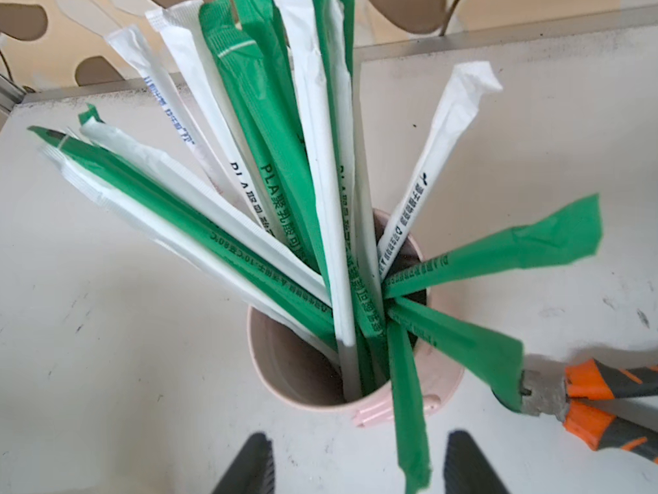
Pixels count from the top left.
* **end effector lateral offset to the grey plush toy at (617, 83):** No grey plush toy in this image
